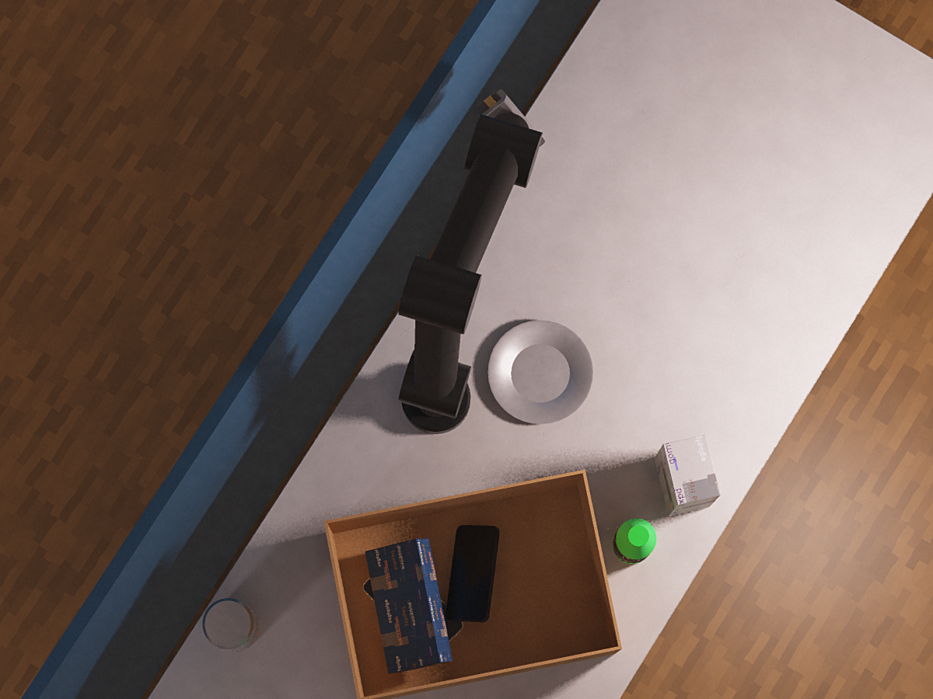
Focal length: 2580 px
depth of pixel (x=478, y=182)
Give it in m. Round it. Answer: Pixel (x=478, y=182) sits about 3.3 meters away.
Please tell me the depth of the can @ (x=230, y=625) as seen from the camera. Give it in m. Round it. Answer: It's roughly 3.7 meters from the lens.
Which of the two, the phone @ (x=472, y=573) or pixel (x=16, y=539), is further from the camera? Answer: I'd go with pixel (x=16, y=539).
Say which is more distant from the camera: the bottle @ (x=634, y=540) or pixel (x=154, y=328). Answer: Pixel (x=154, y=328) is the more distant one.
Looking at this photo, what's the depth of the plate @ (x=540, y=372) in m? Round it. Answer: The plate @ (x=540, y=372) sits about 3.9 meters away.
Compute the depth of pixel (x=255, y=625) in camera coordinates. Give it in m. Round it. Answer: Roughly 3.7 meters.
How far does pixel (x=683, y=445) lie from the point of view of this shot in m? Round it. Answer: 3.7 meters or so.
